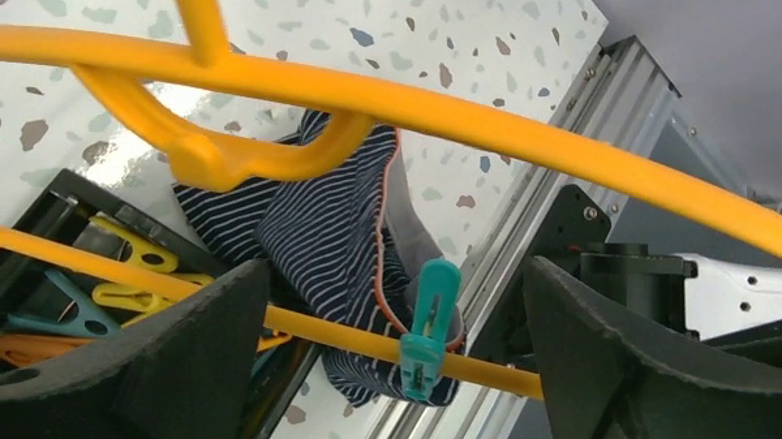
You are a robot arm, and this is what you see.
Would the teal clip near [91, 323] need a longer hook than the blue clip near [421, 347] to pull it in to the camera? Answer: yes
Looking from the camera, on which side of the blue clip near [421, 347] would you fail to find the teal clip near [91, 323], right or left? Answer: right
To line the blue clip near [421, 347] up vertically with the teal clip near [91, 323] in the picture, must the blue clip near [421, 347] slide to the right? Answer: no
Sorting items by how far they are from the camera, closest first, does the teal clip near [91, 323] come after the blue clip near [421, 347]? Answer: yes
